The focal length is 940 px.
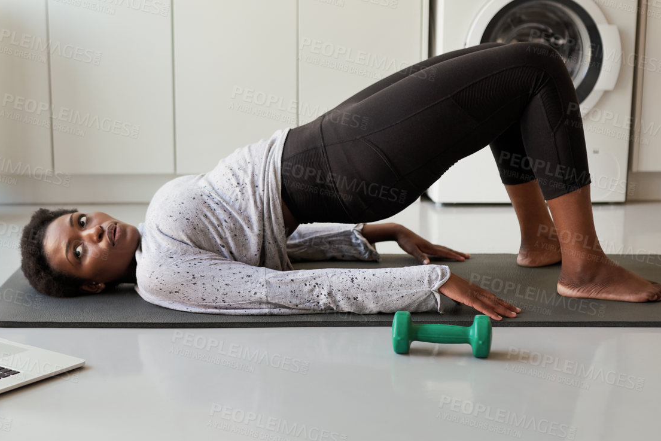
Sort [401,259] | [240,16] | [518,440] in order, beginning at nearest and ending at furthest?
[518,440], [401,259], [240,16]

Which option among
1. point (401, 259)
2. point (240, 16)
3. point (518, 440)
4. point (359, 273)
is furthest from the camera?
point (240, 16)

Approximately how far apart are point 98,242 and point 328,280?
540 mm

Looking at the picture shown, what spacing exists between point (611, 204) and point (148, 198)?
75.1 inches

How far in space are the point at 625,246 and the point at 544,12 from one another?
3.81ft

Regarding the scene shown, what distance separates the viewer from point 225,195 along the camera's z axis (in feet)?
7.09

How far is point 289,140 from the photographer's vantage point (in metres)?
2.20

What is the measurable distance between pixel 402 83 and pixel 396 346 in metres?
0.61

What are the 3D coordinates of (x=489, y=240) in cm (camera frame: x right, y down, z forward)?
(52, 7, 314)

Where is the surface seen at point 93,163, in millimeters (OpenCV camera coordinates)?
(-966, -235, 3782)

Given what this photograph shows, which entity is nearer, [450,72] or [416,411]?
[416,411]

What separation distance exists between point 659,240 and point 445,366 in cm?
155

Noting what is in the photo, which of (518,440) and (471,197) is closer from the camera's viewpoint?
(518,440)

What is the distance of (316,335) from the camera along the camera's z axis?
2.07 meters

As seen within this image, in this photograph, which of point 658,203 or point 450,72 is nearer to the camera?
point 450,72

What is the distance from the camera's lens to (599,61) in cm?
373

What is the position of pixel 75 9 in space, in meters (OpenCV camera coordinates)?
(-1.00, -0.83, 3.65)

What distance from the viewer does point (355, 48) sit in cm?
378

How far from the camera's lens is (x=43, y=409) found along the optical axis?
1634 mm

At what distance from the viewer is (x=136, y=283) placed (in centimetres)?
228

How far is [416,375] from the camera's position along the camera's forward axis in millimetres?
1833

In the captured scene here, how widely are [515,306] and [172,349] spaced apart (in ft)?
2.64

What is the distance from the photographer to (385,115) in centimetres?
211
